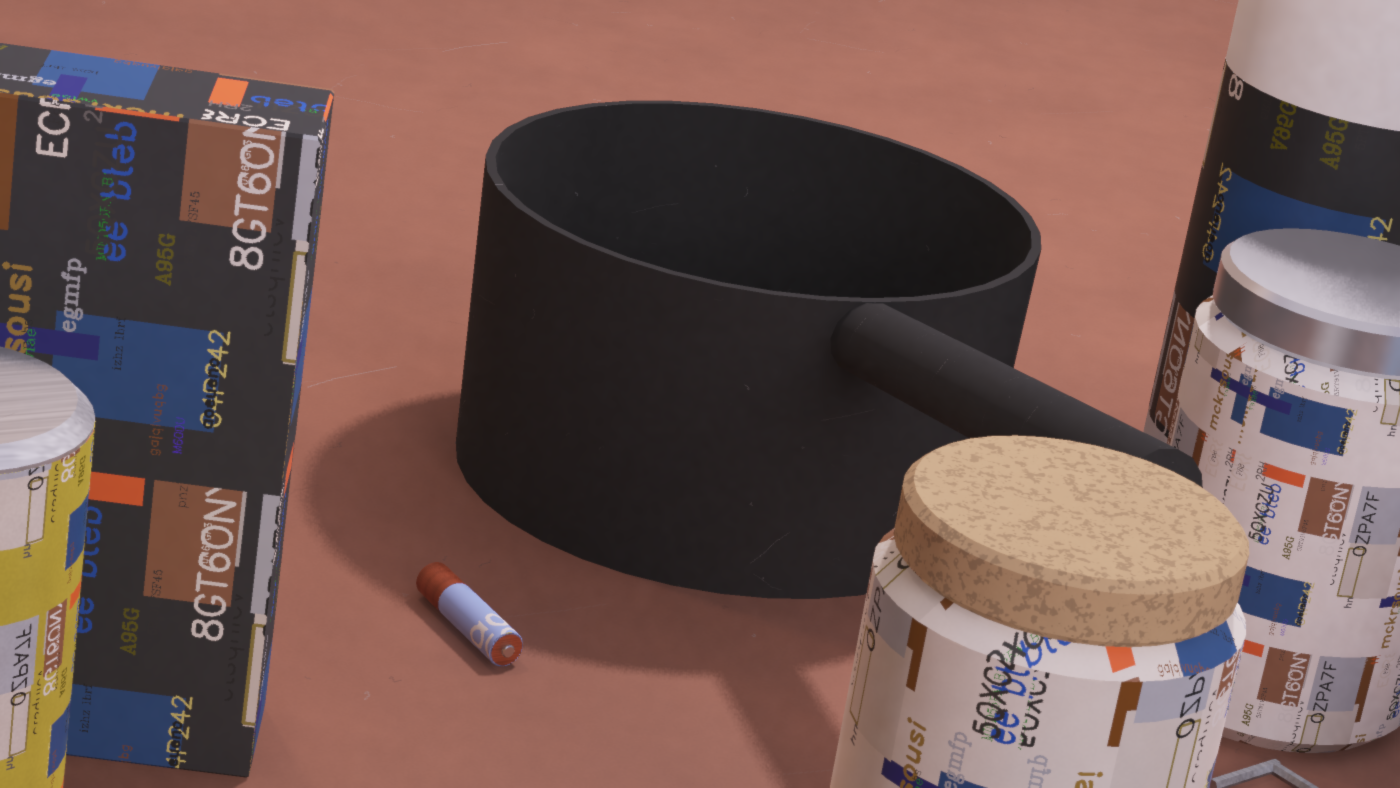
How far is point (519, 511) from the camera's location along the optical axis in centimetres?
97.6

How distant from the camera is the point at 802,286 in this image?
109.0cm

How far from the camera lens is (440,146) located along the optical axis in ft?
4.22

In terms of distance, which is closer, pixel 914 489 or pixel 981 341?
pixel 914 489

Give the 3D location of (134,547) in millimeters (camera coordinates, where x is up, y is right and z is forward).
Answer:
(-37, -136, 794)

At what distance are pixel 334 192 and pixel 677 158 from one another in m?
0.19

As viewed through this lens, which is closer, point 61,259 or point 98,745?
point 61,259

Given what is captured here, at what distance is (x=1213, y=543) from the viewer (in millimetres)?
680

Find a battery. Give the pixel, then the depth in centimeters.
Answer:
(469, 614), 90.1 centimeters

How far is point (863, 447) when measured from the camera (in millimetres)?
946

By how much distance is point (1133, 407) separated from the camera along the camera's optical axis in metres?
1.14

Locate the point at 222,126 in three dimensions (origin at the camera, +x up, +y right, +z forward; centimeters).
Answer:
(6.1, -10.9, 75.4)

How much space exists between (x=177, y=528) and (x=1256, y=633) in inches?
11.82

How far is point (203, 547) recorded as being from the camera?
0.80 m

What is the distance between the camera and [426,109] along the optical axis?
132.6cm

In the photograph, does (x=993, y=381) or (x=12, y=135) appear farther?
(x=993, y=381)

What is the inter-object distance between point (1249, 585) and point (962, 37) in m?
0.68

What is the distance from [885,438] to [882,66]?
0.56 m
